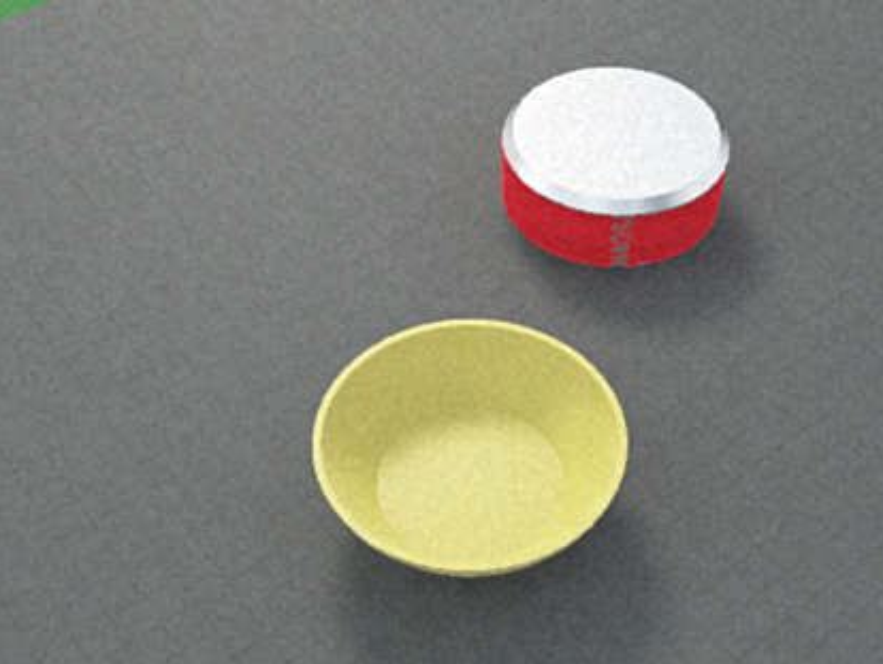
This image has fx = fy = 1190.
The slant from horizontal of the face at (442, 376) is 52 degrees.
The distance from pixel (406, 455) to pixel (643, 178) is 135 mm.
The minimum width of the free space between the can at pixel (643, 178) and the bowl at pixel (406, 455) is 62 mm.
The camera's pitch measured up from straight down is 42 degrees.
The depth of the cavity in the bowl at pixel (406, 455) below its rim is 24 mm.
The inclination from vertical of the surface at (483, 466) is 90 degrees.
